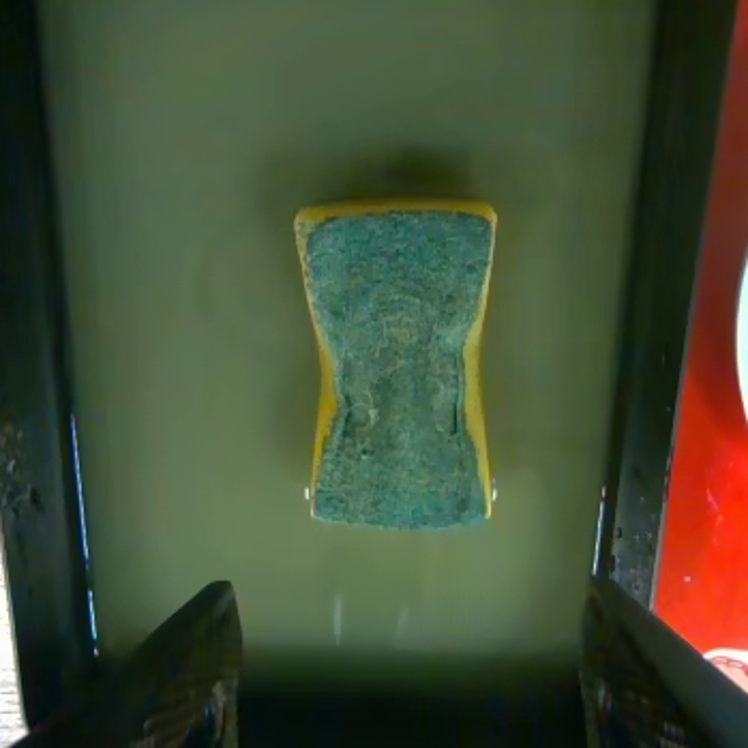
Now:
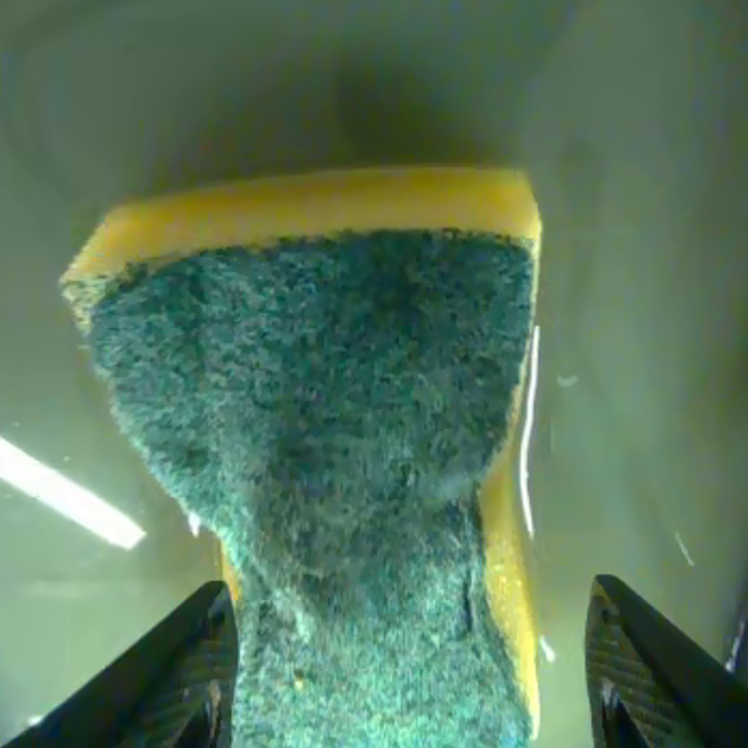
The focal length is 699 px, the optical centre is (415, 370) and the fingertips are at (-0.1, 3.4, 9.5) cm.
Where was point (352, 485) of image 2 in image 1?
[409, 321]
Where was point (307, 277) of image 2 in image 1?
[401, 224]
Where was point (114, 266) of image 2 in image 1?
[318, 217]
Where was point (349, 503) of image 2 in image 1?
[407, 330]
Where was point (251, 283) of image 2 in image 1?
[378, 226]
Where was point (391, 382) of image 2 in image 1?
[430, 276]
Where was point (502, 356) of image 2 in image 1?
[478, 263]
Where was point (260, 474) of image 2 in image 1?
[366, 320]
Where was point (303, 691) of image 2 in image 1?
[365, 462]
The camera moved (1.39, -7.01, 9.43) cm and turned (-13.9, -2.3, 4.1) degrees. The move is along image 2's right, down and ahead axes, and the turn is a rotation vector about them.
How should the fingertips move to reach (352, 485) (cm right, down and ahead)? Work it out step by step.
In image 1: (409, 321)
Lens distortion: small
With the camera's turn undone = (409, 321) rotated by (13.9, 2.3, -4.1) degrees = (428, 144)
Shift in y = 144 - 485 = -341 px
Pixels from centre = 144 - 370 = -226 px
Depth = (focal length * move down - pixels from centre * move ahead) / shift = (699 * (-7.01) - (-226) * 9.43) / (-341) = (-4899.99 - (-2131.18)) / (-341) = -2768.81 / (-341) = 8.1 cm
Right of the camera = (x - centre x) * depth / focal length = (352 - 415) * 8.1 / 699 = -0.7 cm
Down from the camera = (y - centre y) * depth / focal length = (485 - 370) * 8.1 / 699 = 1.3 cm
From the fingertips = (right, down, depth) - fingertips = (-0.7, 1.3, 8.1) - (-0.1, 3.4, 9.5) = (-0.6, -2.1, -1.4) cm
Is that point where the fingertips would close? no
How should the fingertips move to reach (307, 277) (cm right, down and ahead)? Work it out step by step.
In image 1: (401, 224)
Lens distortion: small
With the camera's turn undone = (401, 224) rotated by (13.9, 2.3, -4.1) degrees = (411, 34)
Shift in y = 34 - 277 = -243 px
Pixels from centre = 34 - 370 = -336 px
Depth = (focal length * move down - pixels from centre * move ahead) / shift = (699 * (-7.01) - (-336) * 9.43) / (-243) = (-4899.99 - (-3168.48)) / (-243) = -1731.51 / (-243) = 7.1 cm
Right of the camera = (x - centre x) * depth / focal length = (307 - 415) * 7.1 / 699 = -1.1 cm
Down from the camera = (y - centre y) * depth / focal length = (277 - 370) * 7.1 / 699 = -0.9 cm
From the fingertips = (right, down, depth) - fingertips = (-1.1, -0.9, 7.1) - (-0.1, 3.4, 9.5) = (-1.0, -4.3, -2.4) cm
Is that point where the fingertips would close? no
